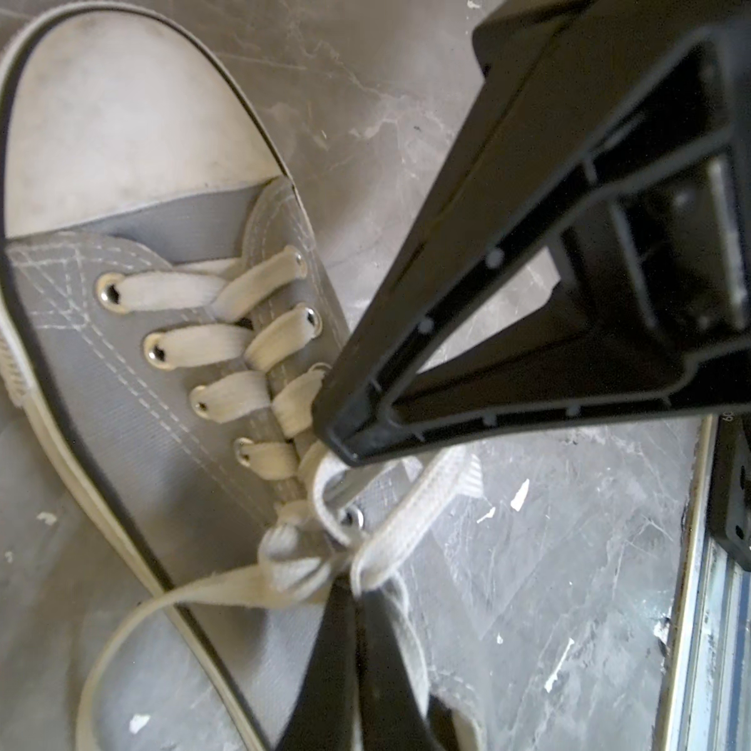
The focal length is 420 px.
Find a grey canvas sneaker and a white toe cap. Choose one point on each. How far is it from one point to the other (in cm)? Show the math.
Grey canvas sneaker: at (163, 319), depth: about 10.1 cm
White toe cap: at (134, 129), depth: about 10.0 cm
Gap across the image: about 4.3 cm
Depth gap = 10.1 - 10.0 = 0.1 cm
Straight-line distance = sqrt(gap across the image^2 + depth gap^2) = sqrt(4.3^2 + 0.1^2) = 4.3 cm
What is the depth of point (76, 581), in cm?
11.7
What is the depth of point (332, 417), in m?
0.083
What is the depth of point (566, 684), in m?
0.197
